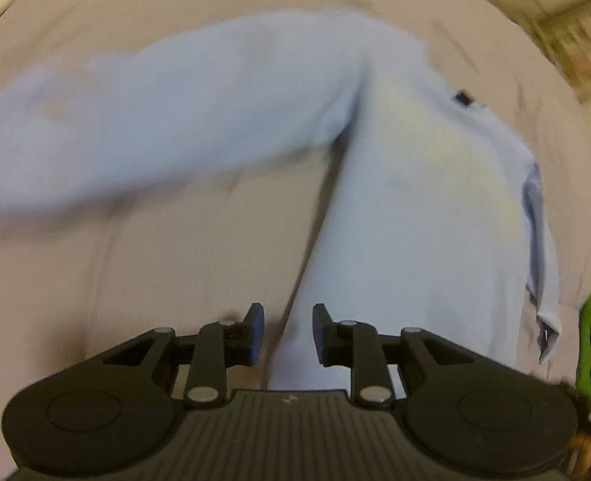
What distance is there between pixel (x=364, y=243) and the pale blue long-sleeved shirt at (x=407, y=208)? 7.1 cm
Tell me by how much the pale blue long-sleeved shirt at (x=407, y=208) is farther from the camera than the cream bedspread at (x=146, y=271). 9.6 cm
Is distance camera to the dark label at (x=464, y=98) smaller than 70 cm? Yes
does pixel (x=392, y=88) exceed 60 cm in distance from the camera No
